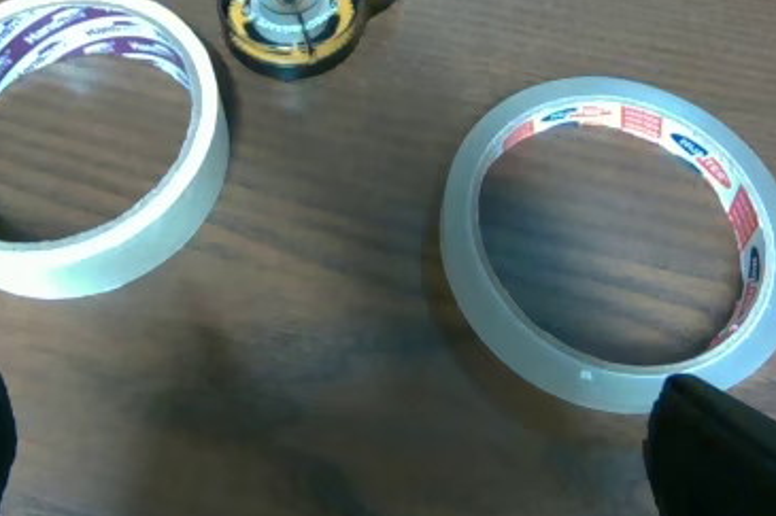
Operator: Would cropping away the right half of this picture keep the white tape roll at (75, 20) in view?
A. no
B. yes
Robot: B.
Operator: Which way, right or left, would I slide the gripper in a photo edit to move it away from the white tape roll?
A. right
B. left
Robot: A.
